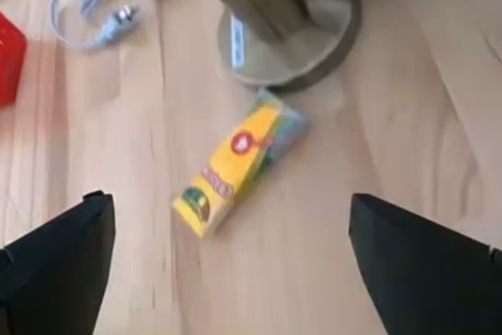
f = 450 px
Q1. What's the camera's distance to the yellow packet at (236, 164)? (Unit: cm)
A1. Looks like 27.2 centimeters.

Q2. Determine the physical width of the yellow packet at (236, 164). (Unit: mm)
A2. About 31 millimeters.

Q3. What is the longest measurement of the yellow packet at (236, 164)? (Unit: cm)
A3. Around 9.5 centimeters, longest side.

